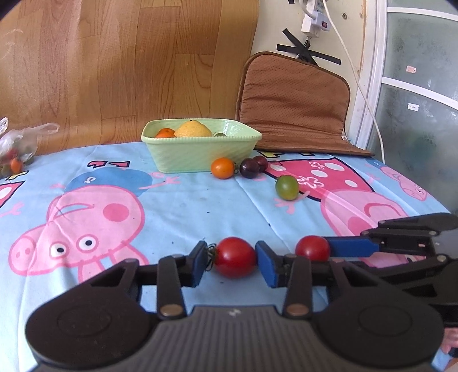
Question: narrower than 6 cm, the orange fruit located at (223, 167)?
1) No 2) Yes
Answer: 2) Yes

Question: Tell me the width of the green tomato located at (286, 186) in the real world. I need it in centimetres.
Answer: 2.8 cm.

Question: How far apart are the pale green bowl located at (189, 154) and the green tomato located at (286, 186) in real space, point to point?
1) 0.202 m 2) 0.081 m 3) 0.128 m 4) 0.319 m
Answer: 3) 0.128 m

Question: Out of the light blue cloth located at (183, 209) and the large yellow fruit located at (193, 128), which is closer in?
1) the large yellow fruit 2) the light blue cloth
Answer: 2) the light blue cloth

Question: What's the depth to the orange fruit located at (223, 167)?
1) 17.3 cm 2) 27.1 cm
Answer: 2) 27.1 cm

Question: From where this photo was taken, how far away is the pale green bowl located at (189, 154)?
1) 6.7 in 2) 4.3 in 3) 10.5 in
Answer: 3) 10.5 in

